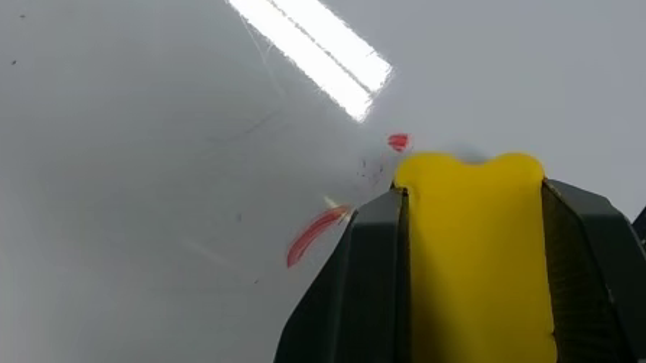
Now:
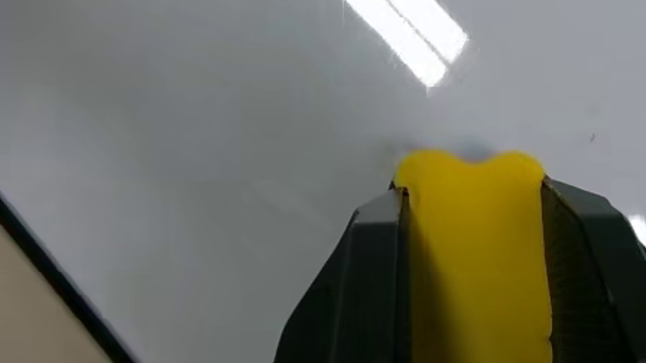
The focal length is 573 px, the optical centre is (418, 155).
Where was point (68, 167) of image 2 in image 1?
out of view
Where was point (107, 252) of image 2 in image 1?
out of view
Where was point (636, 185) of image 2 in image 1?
hidden
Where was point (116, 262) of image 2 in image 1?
out of view
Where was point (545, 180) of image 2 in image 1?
on the gripper
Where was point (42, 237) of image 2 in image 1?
out of view
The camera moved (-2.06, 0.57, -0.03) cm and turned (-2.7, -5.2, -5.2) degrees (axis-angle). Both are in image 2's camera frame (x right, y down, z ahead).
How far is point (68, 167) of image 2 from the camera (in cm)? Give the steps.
Match in image 1: out of view, so can't triangulate
Estimated depth ≈ 13.4 cm
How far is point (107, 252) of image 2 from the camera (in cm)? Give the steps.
Match in image 1: out of view, so can't triangulate
Estimated depth ≈ 13.0 cm
